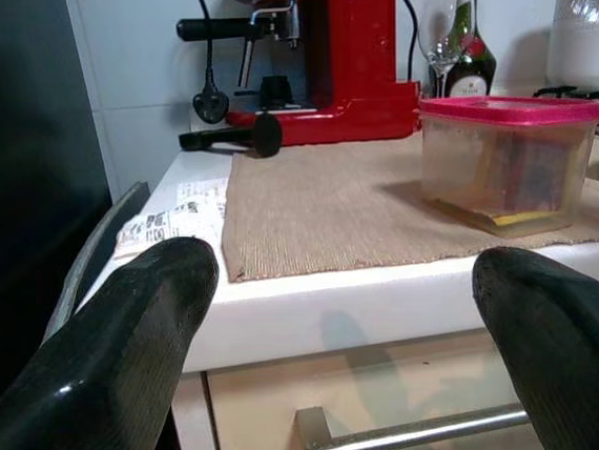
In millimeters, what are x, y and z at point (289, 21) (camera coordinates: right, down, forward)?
(-12, -259, 539)

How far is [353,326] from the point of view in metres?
0.20

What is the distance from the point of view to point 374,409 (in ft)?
0.78

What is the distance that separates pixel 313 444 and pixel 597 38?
0.62m

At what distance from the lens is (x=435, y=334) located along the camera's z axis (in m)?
0.22

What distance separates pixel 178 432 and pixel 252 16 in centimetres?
45.8

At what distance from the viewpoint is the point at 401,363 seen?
0.23 meters

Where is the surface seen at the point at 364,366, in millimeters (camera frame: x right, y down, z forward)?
(34, 74, 225)

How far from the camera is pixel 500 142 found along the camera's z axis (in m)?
0.21

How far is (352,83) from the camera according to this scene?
1.682 feet

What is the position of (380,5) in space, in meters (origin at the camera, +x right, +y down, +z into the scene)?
(0.096, -0.257, 0.493)

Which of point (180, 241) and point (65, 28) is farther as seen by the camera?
point (65, 28)

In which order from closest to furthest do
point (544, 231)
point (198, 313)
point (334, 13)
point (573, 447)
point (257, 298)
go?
point (573, 447)
point (198, 313)
point (257, 298)
point (544, 231)
point (334, 13)

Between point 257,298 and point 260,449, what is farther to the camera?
point 260,449

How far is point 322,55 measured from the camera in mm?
540

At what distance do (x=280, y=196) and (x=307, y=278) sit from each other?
130 mm

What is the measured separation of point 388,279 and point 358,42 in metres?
0.39

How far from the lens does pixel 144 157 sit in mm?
701

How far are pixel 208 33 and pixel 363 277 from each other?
1.525 ft

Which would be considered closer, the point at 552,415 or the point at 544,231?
the point at 552,415

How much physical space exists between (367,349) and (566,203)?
138mm

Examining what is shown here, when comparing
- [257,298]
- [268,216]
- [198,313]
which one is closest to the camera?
[198,313]

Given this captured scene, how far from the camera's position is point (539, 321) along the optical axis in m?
0.07
